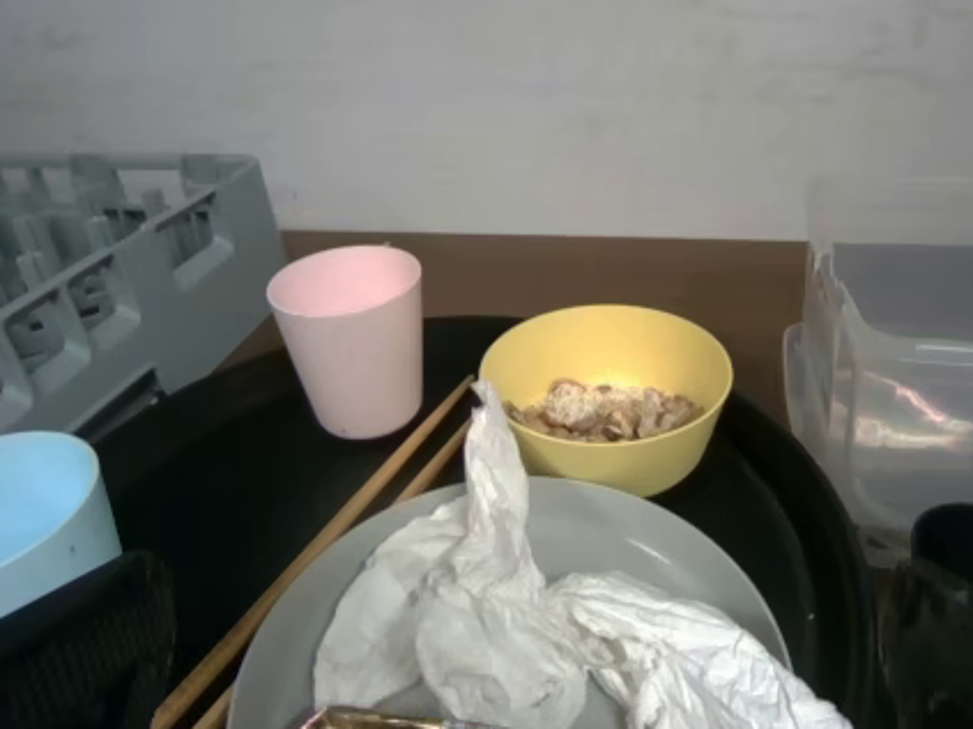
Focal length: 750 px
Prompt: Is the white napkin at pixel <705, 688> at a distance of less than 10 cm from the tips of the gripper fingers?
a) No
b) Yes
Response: a

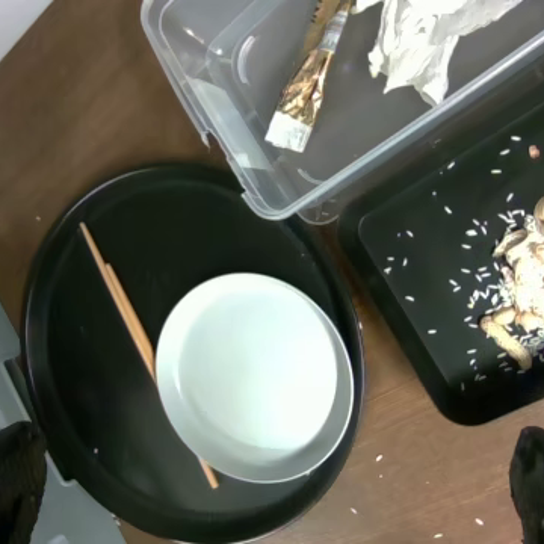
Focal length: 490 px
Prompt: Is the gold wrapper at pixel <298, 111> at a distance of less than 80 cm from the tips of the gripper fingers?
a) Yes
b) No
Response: a

